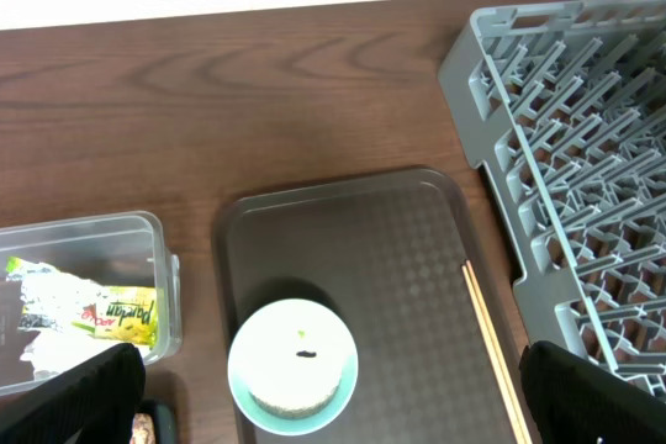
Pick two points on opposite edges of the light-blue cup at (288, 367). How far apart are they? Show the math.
Real span ≈ 12.1 cm
Endpoints: (228, 367), (357, 367)
Span in pixels = 357 - 228 = 129 px
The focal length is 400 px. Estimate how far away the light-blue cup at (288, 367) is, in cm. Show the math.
Depth = focal length × real span / span in pixels = 400 × 12.1 / 129 = 37.5 cm
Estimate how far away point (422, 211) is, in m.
0.489
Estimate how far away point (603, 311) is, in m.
0.460
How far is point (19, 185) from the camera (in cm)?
44.9
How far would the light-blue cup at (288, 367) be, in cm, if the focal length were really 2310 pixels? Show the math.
Depth = focal length × real span / span in pixels = 2310 × 12.1 / 129 = 216.7 cm
